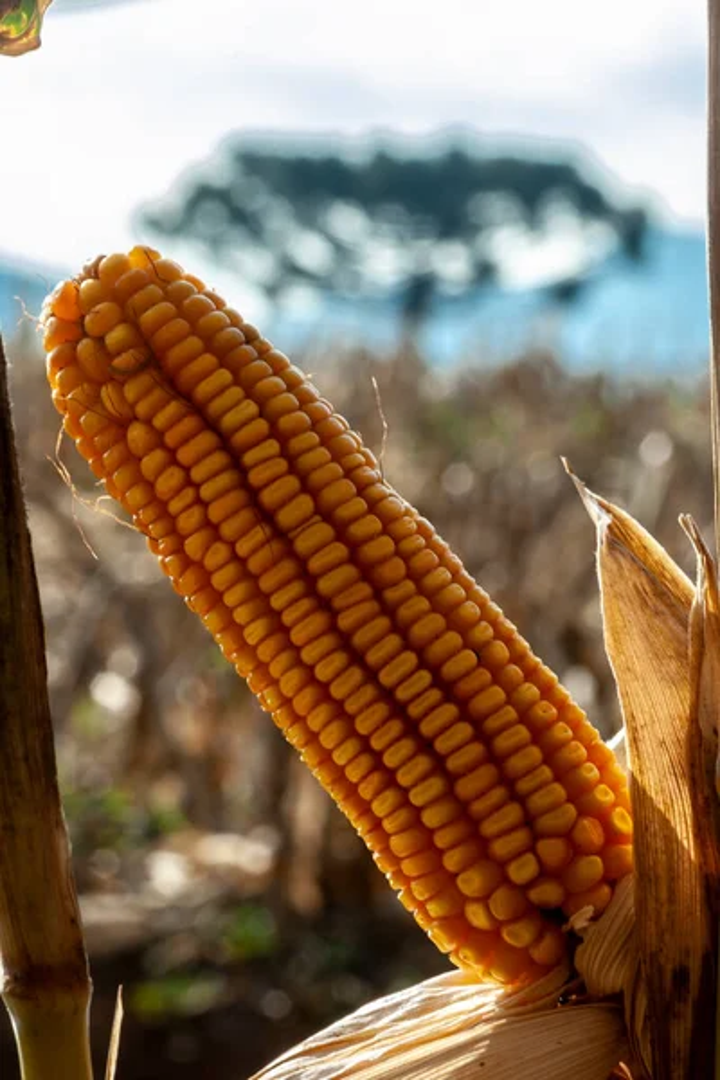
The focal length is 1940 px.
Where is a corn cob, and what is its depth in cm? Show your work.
Position in the image: (341, 616)
Opposite edges: (87, 270), (562, 956)
Span in the image = √((562 − 87)² + (956 − 270)²) = 834 px
Actual span ≈ 16.5 cm
Depth = focal length × actual span / span in the image = 1940 × 16.5 / 834 = 38.4 cm
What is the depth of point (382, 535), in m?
0.384
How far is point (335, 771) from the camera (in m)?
0.388
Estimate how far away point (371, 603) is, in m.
0.383
